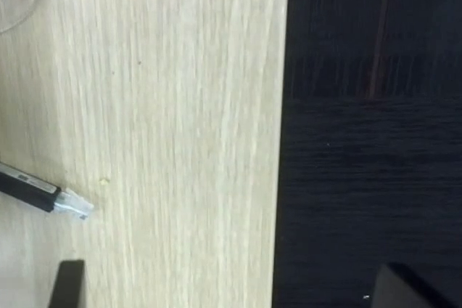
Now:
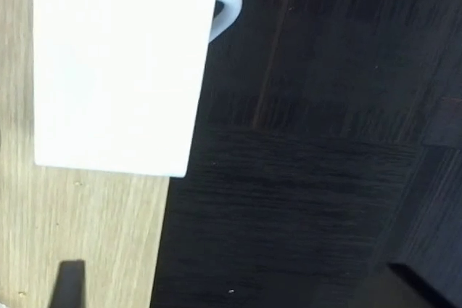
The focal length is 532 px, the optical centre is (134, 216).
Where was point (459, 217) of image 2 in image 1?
out of view
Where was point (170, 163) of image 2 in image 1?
out of view
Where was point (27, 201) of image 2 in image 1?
[98, 32]
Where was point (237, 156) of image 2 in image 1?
[355, 132]
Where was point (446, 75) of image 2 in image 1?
out of view
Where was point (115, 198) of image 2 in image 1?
[215, 8]
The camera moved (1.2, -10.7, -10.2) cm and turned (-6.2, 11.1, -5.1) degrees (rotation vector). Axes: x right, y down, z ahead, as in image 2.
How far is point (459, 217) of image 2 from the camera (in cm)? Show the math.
Match in image 1: out of view, so can't triangulate
Estimated depth: about 120.2 cm
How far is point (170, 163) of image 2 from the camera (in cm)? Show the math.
Match in image 1: out of view, so can't triangulate
Estimated depth: about 25.5 cm
